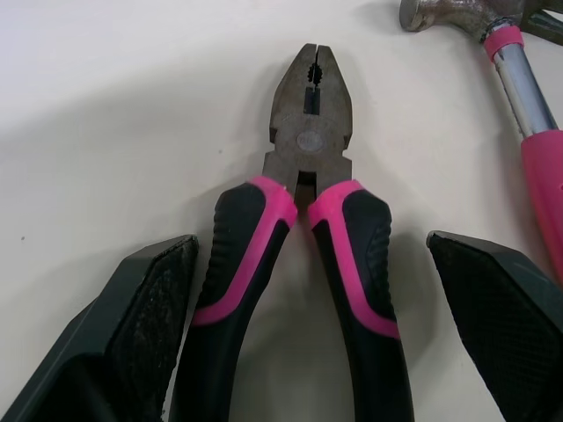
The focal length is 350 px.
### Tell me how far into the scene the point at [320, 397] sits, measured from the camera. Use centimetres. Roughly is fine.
The estimated depth of the point at [320, 397] from the camera is 9 centimetres.

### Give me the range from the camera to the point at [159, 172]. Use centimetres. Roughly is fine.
The camera sees the point at [159, 172] at a depth of 11 centimetres.

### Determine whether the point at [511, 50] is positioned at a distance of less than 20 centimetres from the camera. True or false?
true

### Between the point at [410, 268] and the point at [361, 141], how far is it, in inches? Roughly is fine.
In the real scene, the point at [361, 141] and the point at [410, 268] are separated by 2 inches, point to point.

